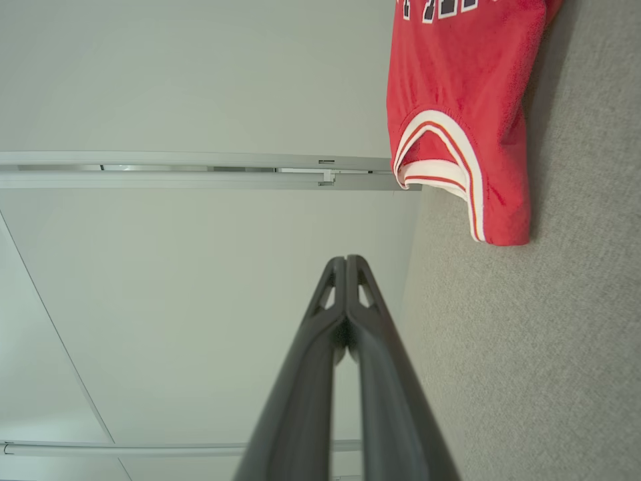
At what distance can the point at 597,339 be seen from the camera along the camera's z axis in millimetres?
131

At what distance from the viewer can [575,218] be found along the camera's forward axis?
0.455 ft

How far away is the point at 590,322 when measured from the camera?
0.439 ft

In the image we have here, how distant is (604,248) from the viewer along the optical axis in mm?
126

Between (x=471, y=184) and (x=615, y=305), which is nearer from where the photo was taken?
(x=615, y=305)

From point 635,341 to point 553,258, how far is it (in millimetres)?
48

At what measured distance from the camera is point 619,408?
12.3 cm

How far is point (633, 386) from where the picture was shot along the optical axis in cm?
11.7

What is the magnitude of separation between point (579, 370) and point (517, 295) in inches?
1.89

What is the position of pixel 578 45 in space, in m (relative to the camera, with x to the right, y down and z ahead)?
(0.112, -0.084, 0.132)

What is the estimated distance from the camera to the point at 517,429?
0.598ft

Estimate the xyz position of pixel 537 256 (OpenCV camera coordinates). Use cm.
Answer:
(11.1, 0.8, 16.2)

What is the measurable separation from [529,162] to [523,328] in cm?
9.0

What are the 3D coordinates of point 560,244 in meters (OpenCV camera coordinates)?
(0.113, 0.002, 0.148)

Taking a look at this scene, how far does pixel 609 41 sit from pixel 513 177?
6.4cm

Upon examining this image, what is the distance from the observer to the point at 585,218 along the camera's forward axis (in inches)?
5.26

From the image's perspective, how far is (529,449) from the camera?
6.85 inches

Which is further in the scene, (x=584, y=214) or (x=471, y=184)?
(x=471, y=184)

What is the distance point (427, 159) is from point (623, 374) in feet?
0.538

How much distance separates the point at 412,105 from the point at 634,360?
0.190 m
